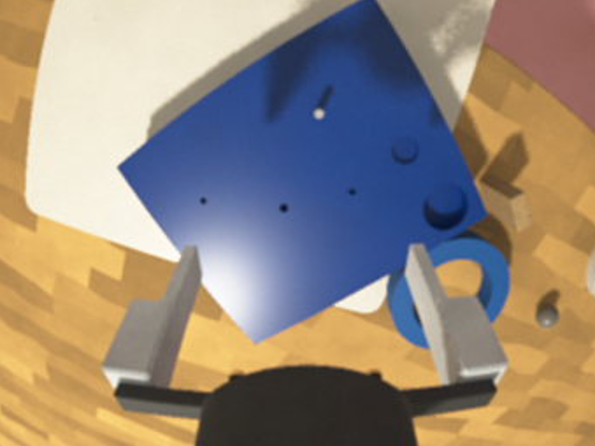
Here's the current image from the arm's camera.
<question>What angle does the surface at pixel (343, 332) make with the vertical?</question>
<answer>about 90 deg</answer>
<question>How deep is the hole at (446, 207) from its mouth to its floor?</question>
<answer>about 1.2 cm</answer>
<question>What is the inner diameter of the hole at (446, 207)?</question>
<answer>about 3.5 cm</answer>
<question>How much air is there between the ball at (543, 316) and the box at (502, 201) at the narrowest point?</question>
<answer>about 13.3 cm</answer>
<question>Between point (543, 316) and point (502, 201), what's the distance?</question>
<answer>about 16.2 cm</answer>
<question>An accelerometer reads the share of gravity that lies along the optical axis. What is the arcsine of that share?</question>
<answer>about 70 deg</answer>
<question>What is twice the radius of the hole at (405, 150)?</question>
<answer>about 1.9 cm</answer>
